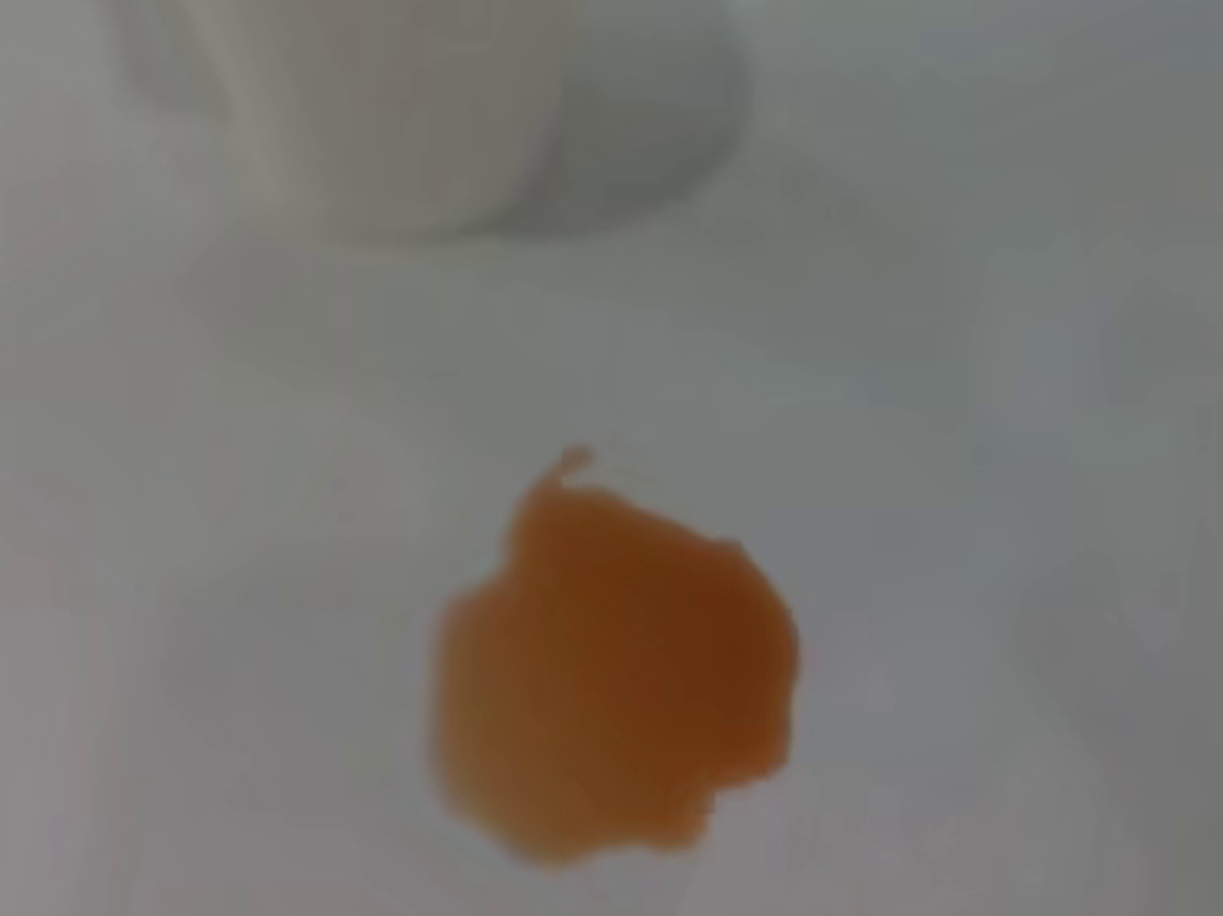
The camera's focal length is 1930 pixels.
Not the length, the width: how wide is the small orange-brown liquid blotch seen at (611, 675)?
(a) 0.009 m
(b) 0.016 m
(c) 0.028 m
(d) 0.051 m

(d)

In this picture, how far from the camera is the small orange-brown liquid blotch seen at (611, 675)?
(a) 0.287 m
(b) 0.493 m
(c) 0.097 m
(d) 0.167 m

(a)

